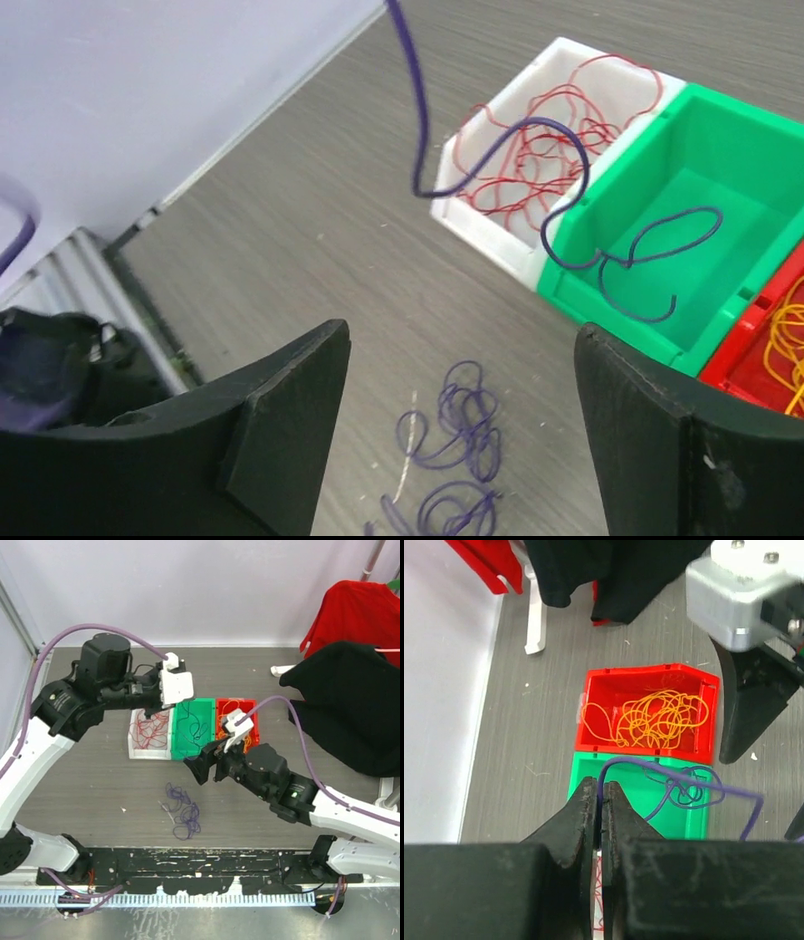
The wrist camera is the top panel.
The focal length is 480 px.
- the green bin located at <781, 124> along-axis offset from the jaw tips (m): 0.188
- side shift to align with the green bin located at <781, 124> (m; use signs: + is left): -0.205
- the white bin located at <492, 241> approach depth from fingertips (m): 0.179
